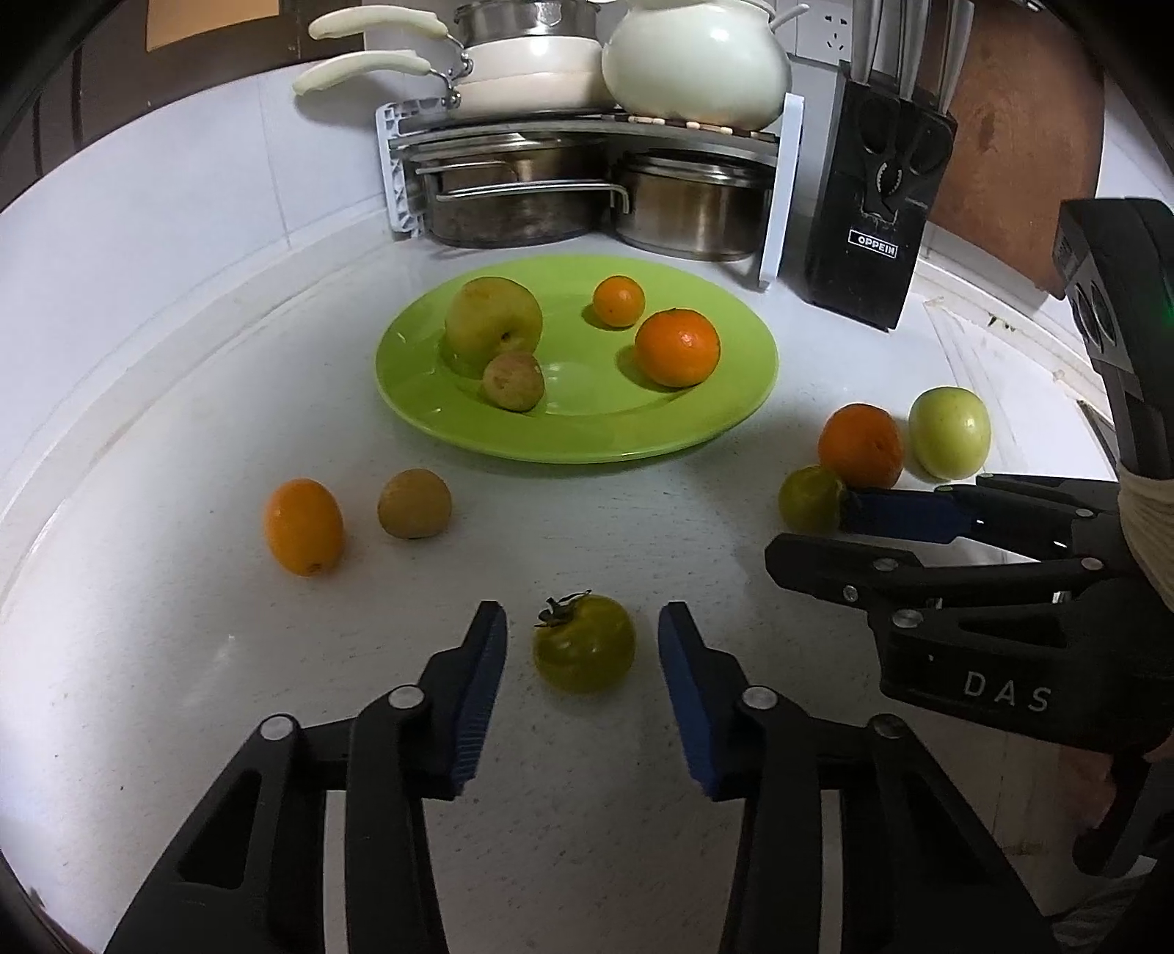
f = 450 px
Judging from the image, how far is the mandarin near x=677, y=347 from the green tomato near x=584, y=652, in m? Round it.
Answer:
0.14 m.
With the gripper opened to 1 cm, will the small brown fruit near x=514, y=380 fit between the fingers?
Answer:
Nope.
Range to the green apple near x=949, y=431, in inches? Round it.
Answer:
6 in.
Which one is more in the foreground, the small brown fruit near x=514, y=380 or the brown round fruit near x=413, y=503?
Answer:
The brown round fruit.
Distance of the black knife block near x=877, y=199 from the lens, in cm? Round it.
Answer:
23 cm.
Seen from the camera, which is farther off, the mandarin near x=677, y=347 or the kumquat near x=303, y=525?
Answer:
The mandarin.
